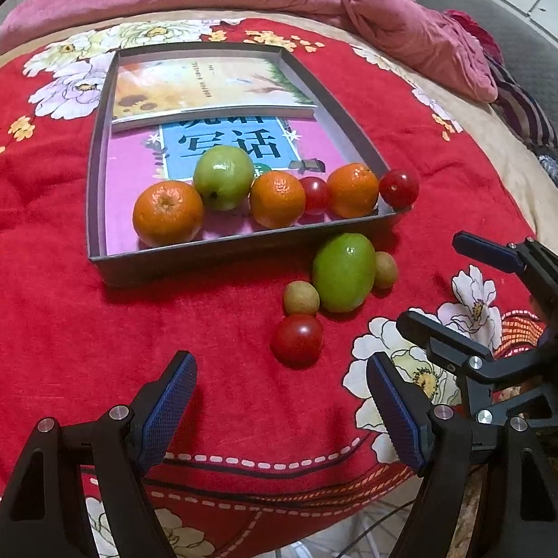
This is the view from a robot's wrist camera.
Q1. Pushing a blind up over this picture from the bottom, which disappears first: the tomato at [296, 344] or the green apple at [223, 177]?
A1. The tomato.

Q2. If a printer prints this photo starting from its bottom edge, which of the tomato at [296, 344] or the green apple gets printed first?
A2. The tomato.

